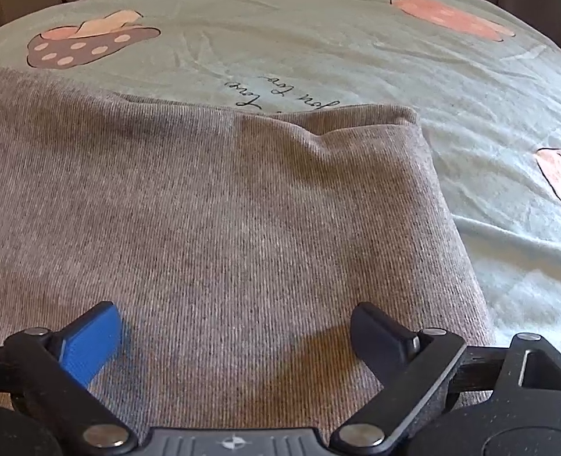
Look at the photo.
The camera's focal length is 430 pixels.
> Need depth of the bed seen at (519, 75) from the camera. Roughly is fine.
About 32 centimetres from the camera.
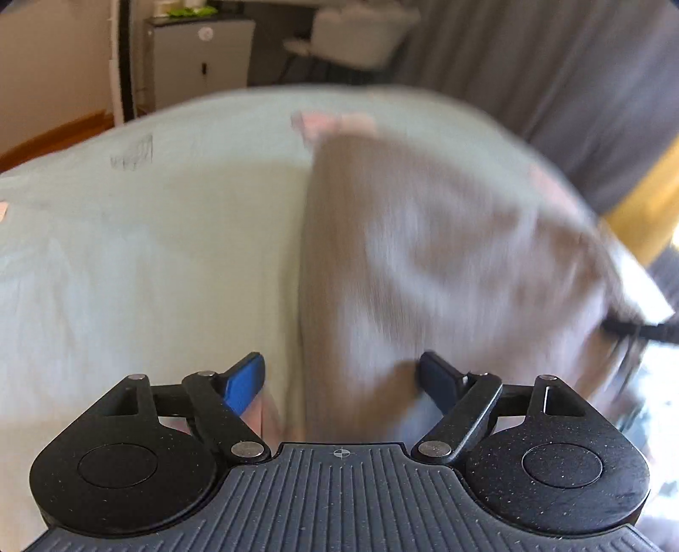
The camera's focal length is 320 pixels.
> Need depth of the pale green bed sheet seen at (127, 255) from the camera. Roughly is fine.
About 19 centimetres from the camera.
